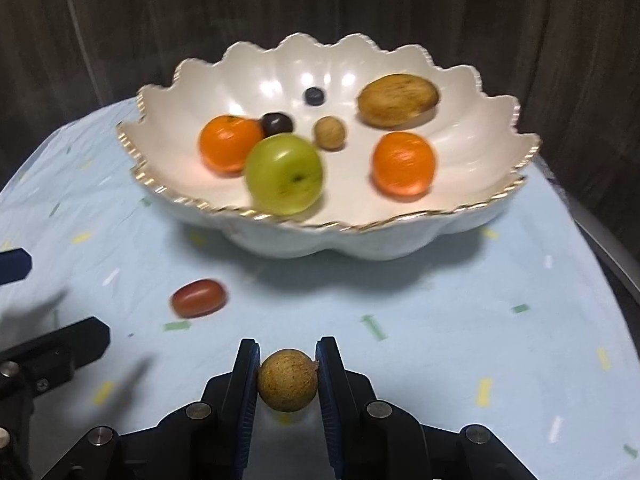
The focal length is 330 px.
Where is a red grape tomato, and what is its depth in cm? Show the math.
Pixel: (199, 298)
Edge pixels: (193, 282), (204, 316)
Size in pixels = sqrt((204 - 193)^2 + (316 - 282)^2) = 36 px
Real size: about 1.9 cm
Distance from the camera = focal length * real size / size in pixels = 330 * 1.9 / 36 = 17.4 cm
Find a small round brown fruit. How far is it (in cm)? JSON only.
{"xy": [287, 380], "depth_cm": 10.1}
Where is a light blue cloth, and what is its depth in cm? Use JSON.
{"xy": [522, 348], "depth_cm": 13.9}
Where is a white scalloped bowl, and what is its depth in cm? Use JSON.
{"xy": [469, 220], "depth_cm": 13.8}
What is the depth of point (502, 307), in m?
0.16
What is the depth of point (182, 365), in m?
0.15
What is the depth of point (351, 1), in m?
0.44
